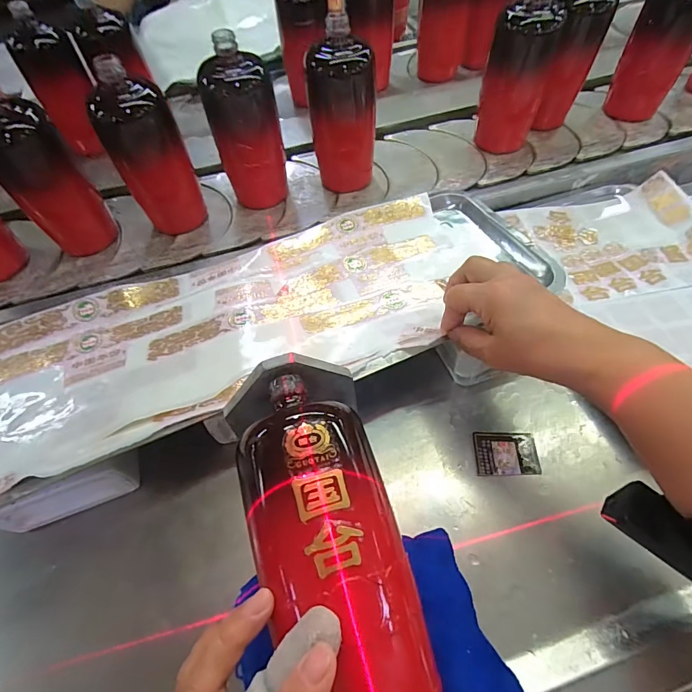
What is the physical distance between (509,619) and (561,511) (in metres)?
0.092

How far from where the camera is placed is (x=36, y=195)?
0.437 meters

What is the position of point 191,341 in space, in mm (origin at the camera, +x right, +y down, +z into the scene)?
(-147, -4, 374)

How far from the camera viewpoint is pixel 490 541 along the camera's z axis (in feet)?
0.999

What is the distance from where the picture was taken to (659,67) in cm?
56.3

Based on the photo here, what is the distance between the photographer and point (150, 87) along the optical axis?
1.387 ft

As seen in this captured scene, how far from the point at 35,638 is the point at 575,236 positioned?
0.664 m

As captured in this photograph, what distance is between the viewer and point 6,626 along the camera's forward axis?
29.8 centimetres

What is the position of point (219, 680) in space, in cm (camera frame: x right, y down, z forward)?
(-5.8, 15.3, 18.0)

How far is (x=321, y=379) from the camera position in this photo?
28.8 cm

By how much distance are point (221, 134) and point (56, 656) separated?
51.5 cm

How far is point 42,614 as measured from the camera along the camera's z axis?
0.991 feet

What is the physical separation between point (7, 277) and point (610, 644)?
2.310 feet

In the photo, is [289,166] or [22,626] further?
[289,166]

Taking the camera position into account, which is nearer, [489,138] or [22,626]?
[22,626]

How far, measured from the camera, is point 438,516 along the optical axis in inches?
12.51

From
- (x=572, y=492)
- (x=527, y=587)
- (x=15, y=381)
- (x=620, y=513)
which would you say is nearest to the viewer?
(x=620, y=513)

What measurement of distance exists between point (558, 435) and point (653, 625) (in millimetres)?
140

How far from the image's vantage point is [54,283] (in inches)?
18.93

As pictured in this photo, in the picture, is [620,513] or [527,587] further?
[527,587]

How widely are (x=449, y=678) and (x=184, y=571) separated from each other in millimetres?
209

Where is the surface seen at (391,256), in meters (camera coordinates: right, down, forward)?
(0.051, -0.099, 0.437)

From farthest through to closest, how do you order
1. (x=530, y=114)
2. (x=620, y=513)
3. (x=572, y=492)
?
(x=530, y=114) > (x=572, y=492) > (x=620, y=513)
